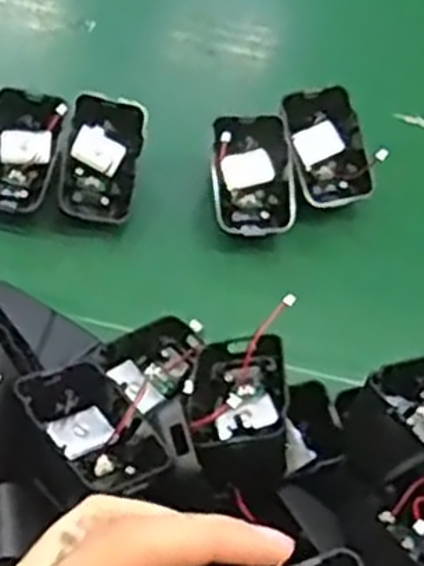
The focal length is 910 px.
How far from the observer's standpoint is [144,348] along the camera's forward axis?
1.477 feet

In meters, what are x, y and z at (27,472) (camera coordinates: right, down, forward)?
(-0.078, 0.080, 0.377)

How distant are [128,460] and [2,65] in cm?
29.6

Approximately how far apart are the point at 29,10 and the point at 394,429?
0.37 metres

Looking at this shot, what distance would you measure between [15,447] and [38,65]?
283 mm

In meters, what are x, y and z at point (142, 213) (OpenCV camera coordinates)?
(-0.041, -0.040, 0.523)

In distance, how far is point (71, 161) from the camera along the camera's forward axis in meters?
0.51

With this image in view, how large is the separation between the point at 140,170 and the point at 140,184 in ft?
0.03

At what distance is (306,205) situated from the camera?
0.53 meters

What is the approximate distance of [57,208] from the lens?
1.652ft

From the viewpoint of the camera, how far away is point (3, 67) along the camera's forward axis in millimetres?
562

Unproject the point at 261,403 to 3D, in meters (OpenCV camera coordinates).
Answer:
(0.022, 0.056, 0.420)

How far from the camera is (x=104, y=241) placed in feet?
1.68

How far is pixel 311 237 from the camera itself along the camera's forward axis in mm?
529

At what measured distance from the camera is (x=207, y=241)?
0.52m

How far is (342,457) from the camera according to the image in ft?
1.34

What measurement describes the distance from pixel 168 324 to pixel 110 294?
0.184 ft
